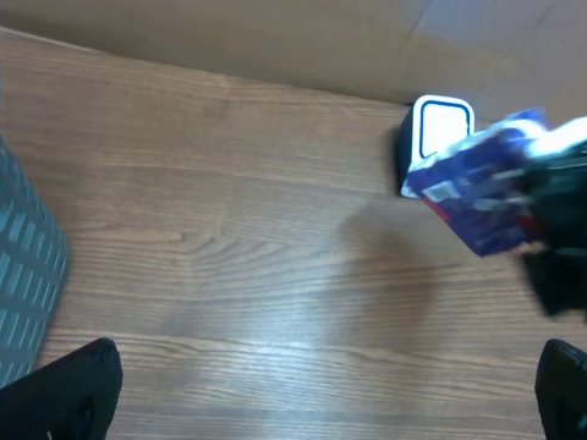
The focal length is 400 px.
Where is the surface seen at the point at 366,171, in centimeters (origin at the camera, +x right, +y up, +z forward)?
(10.6, 7.0, 56.8)

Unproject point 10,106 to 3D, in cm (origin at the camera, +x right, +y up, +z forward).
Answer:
(-36.0, 14.5, 53.1)

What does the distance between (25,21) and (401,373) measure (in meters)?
0.684

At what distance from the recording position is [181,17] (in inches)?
20.92

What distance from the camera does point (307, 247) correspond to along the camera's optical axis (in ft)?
1.686

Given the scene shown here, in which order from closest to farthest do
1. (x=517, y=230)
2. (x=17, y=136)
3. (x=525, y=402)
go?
1. (x=517, y=230)
2. (x=525, y=402)
3. (x=17, y=136)

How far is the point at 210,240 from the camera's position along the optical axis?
500 millimetres

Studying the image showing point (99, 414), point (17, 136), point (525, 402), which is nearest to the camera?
point (99, 414)

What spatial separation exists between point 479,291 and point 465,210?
0.219m

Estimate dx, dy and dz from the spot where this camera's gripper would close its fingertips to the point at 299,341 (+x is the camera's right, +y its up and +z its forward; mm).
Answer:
(1, -109, 373)

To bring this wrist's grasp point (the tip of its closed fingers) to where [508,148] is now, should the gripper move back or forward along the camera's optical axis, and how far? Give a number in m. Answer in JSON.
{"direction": "forward", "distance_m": 0.183}

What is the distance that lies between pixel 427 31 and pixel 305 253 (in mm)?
329

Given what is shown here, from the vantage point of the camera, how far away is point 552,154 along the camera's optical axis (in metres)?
0.233

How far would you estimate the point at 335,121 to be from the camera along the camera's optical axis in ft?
1.947

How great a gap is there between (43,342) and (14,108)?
307 millimetres

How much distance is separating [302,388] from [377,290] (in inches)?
5.92

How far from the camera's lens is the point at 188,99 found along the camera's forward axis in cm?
57.3

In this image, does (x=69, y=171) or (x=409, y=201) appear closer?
(x=69, y=171)

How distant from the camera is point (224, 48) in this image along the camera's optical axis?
0.568m

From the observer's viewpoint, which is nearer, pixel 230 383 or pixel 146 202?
pixel 230 383

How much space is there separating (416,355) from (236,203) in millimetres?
297

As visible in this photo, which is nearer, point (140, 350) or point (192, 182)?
point (140, 350)

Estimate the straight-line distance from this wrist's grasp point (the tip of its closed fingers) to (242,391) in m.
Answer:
0.384

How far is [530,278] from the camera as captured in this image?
0.261 meters

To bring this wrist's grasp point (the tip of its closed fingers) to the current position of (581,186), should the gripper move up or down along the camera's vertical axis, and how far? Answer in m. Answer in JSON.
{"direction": "up", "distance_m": 0.054}

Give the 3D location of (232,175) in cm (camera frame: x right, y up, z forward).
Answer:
(-7.9, 5.9, 53.8)

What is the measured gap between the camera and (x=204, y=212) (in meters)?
0.513
